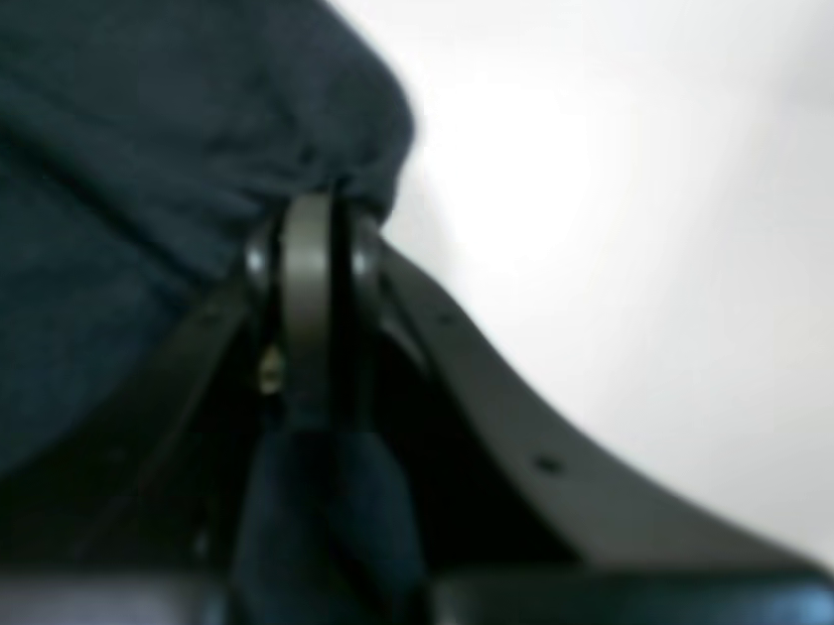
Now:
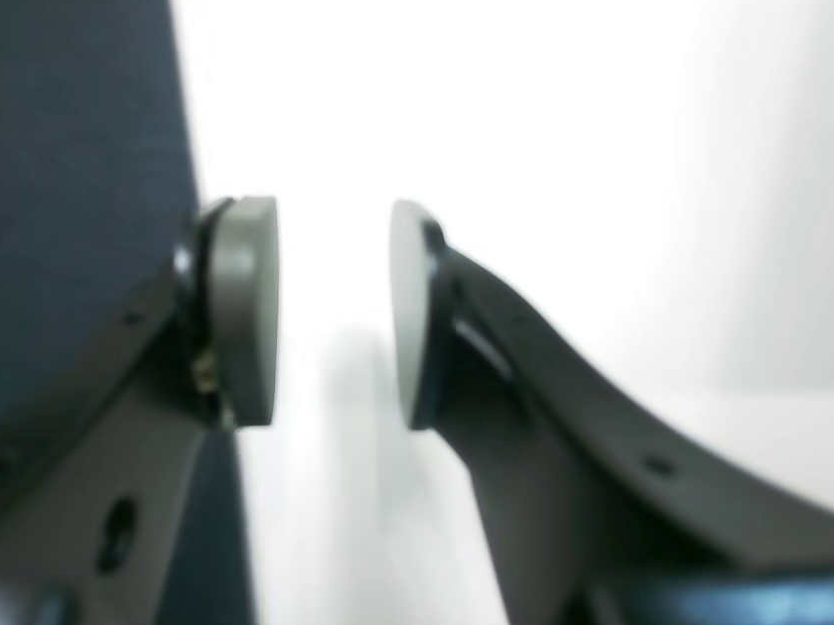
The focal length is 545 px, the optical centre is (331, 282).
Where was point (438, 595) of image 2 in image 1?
[465, 246]
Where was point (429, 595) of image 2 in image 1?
[456, 245]
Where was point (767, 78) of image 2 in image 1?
out of view
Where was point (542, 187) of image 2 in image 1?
out of view
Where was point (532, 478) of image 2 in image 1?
on the gripper
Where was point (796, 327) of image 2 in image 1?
out of view
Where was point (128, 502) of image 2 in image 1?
on the gripper
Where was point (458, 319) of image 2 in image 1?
on the gripper
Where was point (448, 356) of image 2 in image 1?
on the gripper
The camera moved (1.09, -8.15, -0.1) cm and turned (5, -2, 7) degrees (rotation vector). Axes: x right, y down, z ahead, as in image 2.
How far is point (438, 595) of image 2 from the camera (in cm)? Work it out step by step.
Match in image 1: (465, 246)
Lens distortion: small
With the camera's turn undone = (465, 246) rotated by (-5, 2, -7) degrees = (482, 276)
Parallax in y = 276 − 595 = -319 px
Pixels from centre = 276 − 282 = -6 px
Depth = (focal length × move down − pixels from centre × move ahead) / parallax = (545 × (-8.15) − (-6) × (-0.1)) / (-319) = (-4441.75 − 0.6) / (-319) = -4442.35 / (-319) = 13.9 cm
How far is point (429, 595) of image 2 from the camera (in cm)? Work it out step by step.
Match in image 1: (456, 245)
Lens distortion: small
With the camera's turn undone = (456, 245) rotated by (-5, 2, -7) degrees = (473, 276)
Parallax in y = 276 − 595 = -319 px
Pixels from centre = 276 − 282 = -6 px
Depth = (focal length × move down − pixels from centre × move ahead) / parallax = (545 × (-8.15) − (-6) × (-0.1)) / (-319) = (-4441.75 − 0.6) / (-319) = -4442.35 / (-319) = 13.9 cm
